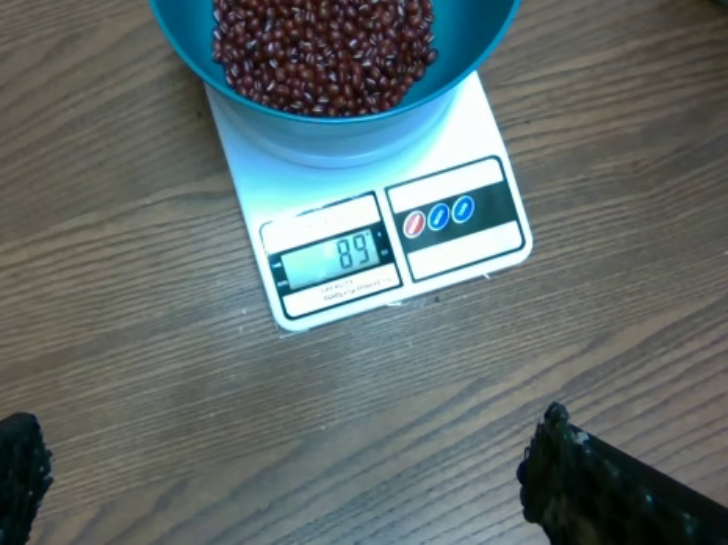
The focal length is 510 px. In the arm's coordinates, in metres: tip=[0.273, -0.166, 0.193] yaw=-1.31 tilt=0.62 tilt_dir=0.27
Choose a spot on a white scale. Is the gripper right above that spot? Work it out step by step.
White scale: pixel (376, 230)
Spot straight below the gripper: (295, 378)
Offset right in the picture ≈ 0.044 m
Offset up in the picture ≈ 0.080 m
Picture right, in the arm's axes = (cos(yaw), sin(yaw)) = (cos(-1.31), sin(-1.31)) = (0.258, -0.966)
Picture up, in the arm's axes = (-sin(yaw), cos(yaw)) = (0.966, 0.258)
Move = offset right × picture right + offset up × picture up = 0.044 × (0.258, -0.966) + 0.080 × (0.966, 0.258) = (0.089, -0.022) m
New position = tip + move = (0.273, -0.166) + (0.089, -0.022) = (0.362, -0.188) m
Distance to move = √(0.089² + (-0.022)²) = 0.092 m
Lined up (within 0.02 m)? 0.092 ≥ 0.02, so no
